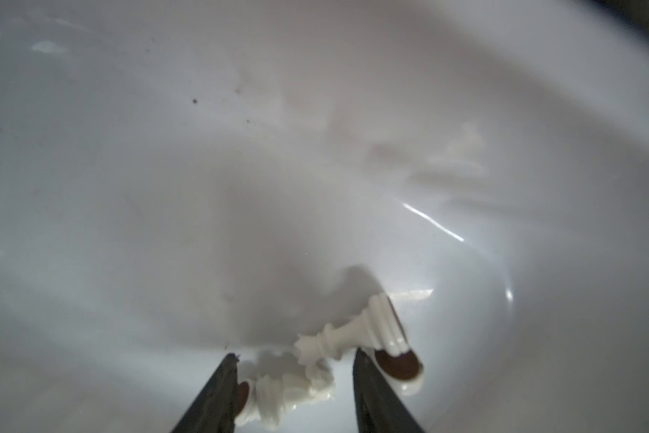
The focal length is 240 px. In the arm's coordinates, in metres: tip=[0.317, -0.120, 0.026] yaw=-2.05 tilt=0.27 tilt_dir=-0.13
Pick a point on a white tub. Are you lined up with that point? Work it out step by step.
White tub: at (106, 187)
Where the gripper would land: (295, 359)
Error right in the image ≈ -0.074 m
Error up in the image ≈ 0.063 m
Image right, in the arm's axes = (cos(yaw), sin(yaw)) = (cos(-2.05), sin(-2.05)) = (-0.461, -0.887)
Image up, in the arm's axes = (-sin(yaw), cos(yaw)) = (0.887, -0.461)
Move = error right * image right + error up * image up = -0.074 * (-0.461, -0.887) + 0.063 * (0.887, -0.461) = (0.090, 0.037) m
Target = tip + move = (0.317, -0.120) + (0.090, 0.037) = (0.407, -0.083) m
Distance to move = sqrt(0.090^2 + 0.037^2) = 0.097 m
Lined up (within 0.02 m)? 0.097 >= 0.02, so no
